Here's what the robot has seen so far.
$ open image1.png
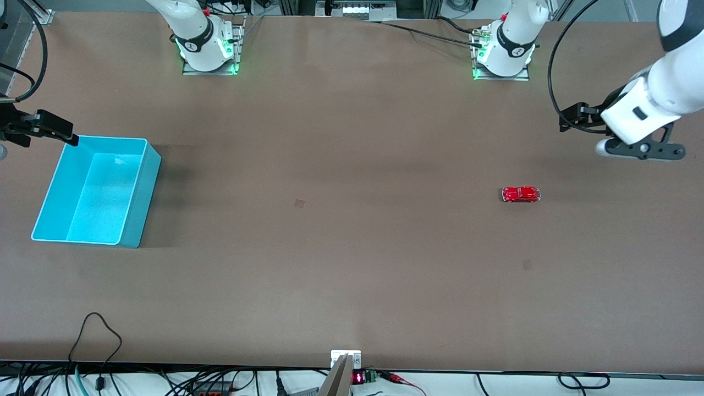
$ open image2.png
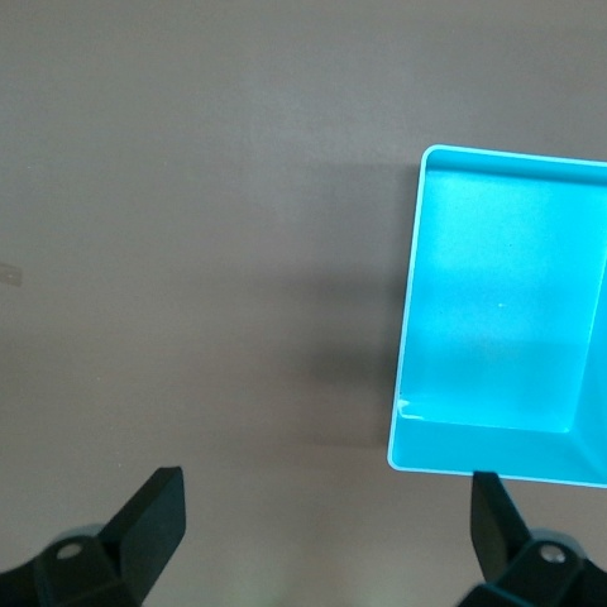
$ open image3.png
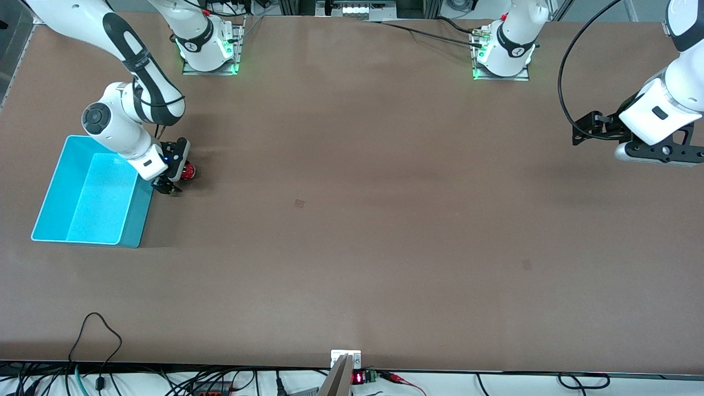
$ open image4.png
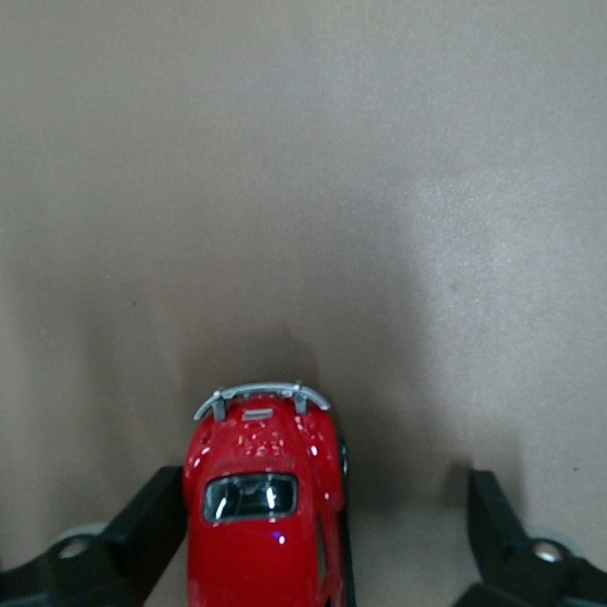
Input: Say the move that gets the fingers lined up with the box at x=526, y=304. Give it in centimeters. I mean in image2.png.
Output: Right 20.0 cm and up 1.5 cm.
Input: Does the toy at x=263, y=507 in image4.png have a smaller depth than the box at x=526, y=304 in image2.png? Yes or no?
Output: Yes.
